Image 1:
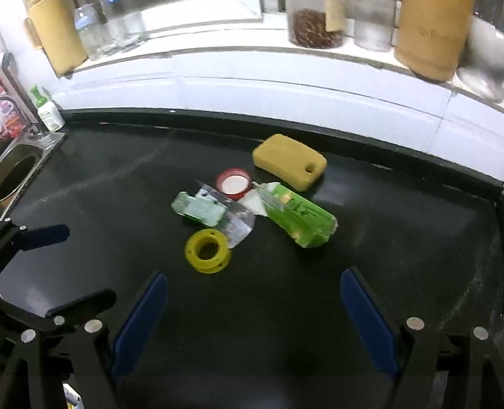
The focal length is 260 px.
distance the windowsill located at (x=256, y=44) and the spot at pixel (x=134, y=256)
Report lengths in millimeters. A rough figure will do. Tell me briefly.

Just about 356 millimeters.

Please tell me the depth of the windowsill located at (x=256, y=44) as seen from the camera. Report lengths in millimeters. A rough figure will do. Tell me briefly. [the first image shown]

317 millimeters from the camera.

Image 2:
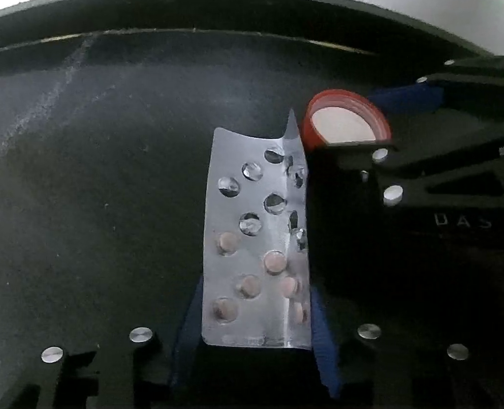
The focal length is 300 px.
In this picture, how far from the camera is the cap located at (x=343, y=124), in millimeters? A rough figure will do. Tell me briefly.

It's 159 millimeters away.

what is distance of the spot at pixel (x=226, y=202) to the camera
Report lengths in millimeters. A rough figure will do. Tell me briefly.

Approximately 140 millimeters.

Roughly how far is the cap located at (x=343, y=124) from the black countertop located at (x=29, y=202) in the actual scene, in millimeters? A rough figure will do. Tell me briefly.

They're about 180 millimeters apart.

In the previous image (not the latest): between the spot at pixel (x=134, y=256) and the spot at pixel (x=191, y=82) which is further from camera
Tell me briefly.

the spot at pixel (x=191, y=82)

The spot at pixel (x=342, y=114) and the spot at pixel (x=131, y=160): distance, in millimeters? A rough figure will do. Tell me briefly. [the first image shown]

approx 392 millimeters

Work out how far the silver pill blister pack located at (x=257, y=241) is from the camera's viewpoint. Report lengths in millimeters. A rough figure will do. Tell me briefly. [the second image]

Maybe 132 millimeters.

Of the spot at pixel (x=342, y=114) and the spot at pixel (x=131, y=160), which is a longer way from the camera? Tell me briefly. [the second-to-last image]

The spot at pixel (x=131, y=160), I'd say.

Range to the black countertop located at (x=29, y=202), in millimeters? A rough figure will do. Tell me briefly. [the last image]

The depth is 133 millimeters.

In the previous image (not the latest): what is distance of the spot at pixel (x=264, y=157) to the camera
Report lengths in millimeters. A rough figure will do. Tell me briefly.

That's 378 millimeters.

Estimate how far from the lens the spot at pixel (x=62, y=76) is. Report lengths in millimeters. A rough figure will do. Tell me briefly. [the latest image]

Close to 176 millimeters.

